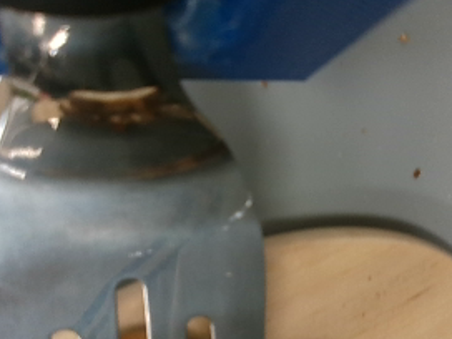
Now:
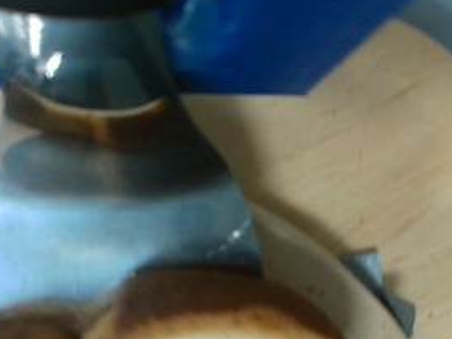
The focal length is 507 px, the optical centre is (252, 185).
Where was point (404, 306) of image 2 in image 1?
out of view
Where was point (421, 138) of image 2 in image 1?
[432, 327]
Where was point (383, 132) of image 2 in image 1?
[402, 325]
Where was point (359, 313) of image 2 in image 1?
out of view
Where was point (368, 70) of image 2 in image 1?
[391, 282]
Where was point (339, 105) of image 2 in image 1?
[368, 309]
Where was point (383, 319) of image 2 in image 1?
out of view
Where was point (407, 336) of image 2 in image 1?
out of view
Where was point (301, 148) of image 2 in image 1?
out of view
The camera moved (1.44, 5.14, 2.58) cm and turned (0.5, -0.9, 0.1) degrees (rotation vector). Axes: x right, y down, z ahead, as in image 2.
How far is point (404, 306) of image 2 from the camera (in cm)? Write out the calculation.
In image 1: out of view, so can't triangulate
Depth by eye ≈ 10.9 cm
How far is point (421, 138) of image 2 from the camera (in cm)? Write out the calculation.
In image 1: (432, 327)
Lens distortion: small
With the camera's turn undone = (432, 327) rotated by (-0.5, 0.9, -0.1) degrees = (442, 332)
Disparity in y = 332 − 138 = 194 px
Pixels from centre = 332 − 185 = 147 px
Depth = (focal length × move down − pixels from centre × move ahead) / disparity = (507 × 5.14 − 147 × 2.58) / 194 = (2605.98 − 379.26) / 194 = 2226.72 / 194 = 11.5 cm
